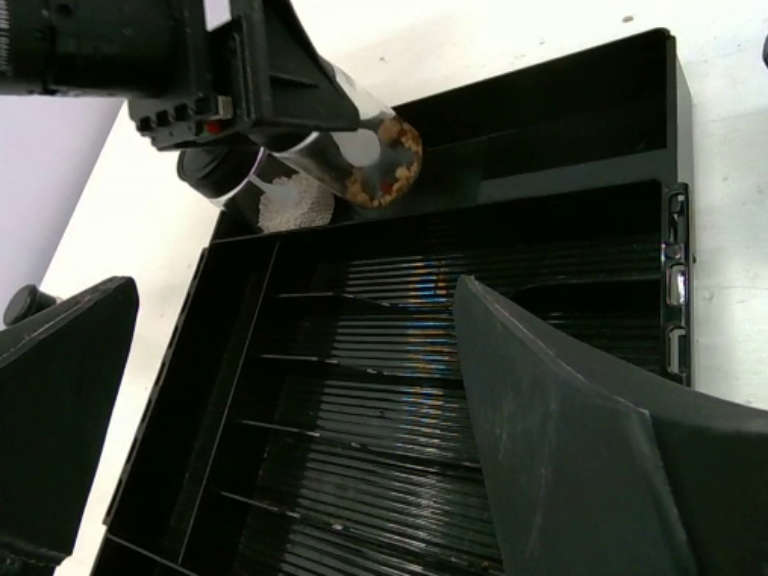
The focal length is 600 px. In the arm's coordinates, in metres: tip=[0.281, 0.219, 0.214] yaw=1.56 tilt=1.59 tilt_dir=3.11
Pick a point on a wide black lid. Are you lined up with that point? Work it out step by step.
Wide black lid: at (215, 172)
Spot straight below the gripper: (576, 483)
Error right in the image ≈ -0.144 m
Error up in the image ≈ 0.200 m
Image right, in the arm's axes = (cos(yaw), sin(yaw)) = (cos(1.56), sin(1.56)) = (0.011, 1.000)
Image up, in the arm's axes = (-sin(yaw), cos(yaw)) = (-1.000, 0.011)
Move = error right * image right + error up * image up = -0.144 * (0.011, 1.000) + 0.200 * (-1.000, 0.011) = (-0.202, -0.142) m
Goal = tip + move = (0.281, 0.219) + (-0.202, -0.142) = (0.079, 0.077) m
Length of the move = sqrt((-0.202)^2 + (-0.142)^2) = 0.247 m
Lined up (within 0.02 m)? 0.247 >= 0.02, so no
